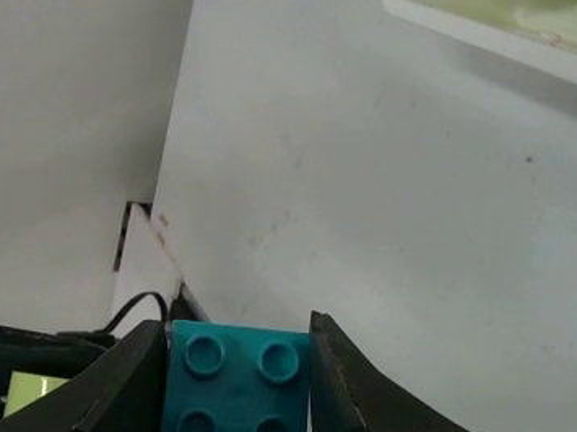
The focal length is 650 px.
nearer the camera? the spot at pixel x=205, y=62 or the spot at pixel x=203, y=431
the spot at pixel x=203, y=431
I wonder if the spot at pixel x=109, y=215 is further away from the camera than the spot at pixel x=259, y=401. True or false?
true
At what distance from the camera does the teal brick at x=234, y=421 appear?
5.4in
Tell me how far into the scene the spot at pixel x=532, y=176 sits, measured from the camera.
10.1in
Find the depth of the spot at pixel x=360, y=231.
13.9in
